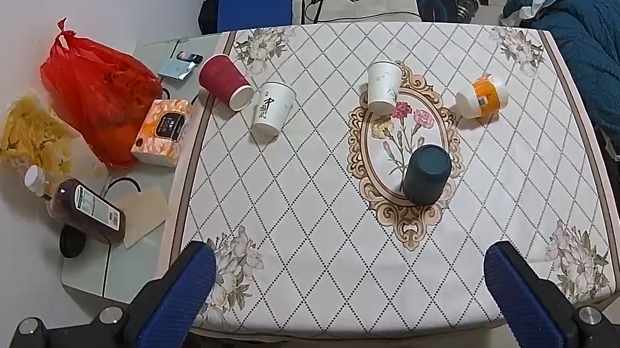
Width-wise, the maroon cup at 224,89 comes in at 0.08 m.
The white paper cup at 382,85 sits 0.63 m from the camera.
Between the maroon cup at 224,89 and the white paper cup at 382,85, the distance is 0.31 m.
In this photo, of the red bag at 94,91 and the sauce bottle at 86,210, the one closer to the camera is the sauce bottle.
Going straight from the tissue box at 163,132 to the dark teal cup at 426,172 covers 0.50 m.
The breadth of the dark teal cup at 426,172 is about 0.07 m.
The distance from the sauce bottle at 86,210 to the orange-and-white cup at 482,98 is 0.74 m.
